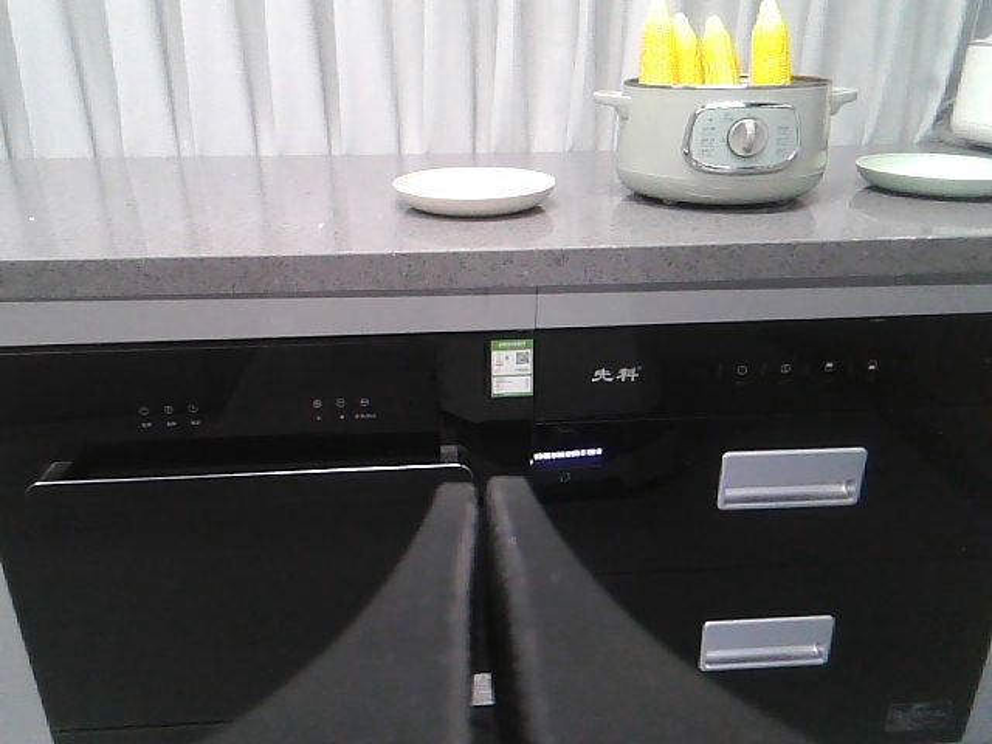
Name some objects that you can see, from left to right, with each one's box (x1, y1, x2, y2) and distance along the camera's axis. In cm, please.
1. black built-in appliance: [0, 335, 480, 744]; 83.9 cm
2. white plate: [394, 167, 555, 217]; 96.7 cm
3. black built-in appliance: [529, 316, 992, 744]; 88.6 cm
4. gray cooking pot: [594, 76, 857, 205]; 81.2 cm
5. yellow corn cob: [639, 0, 677, 85]; 91.7 cm
6. yellow corn cob: [673, 12, 704, 85]; 95.8 cm
7. yellow corn cob: [702, 16, 741, 84]; 96.7 cm
8. yellow corn cob: [750, 0, 792, 85]; 92.1 cm
9. white plate: [856, 153, 992, 198]; 101.1 cm

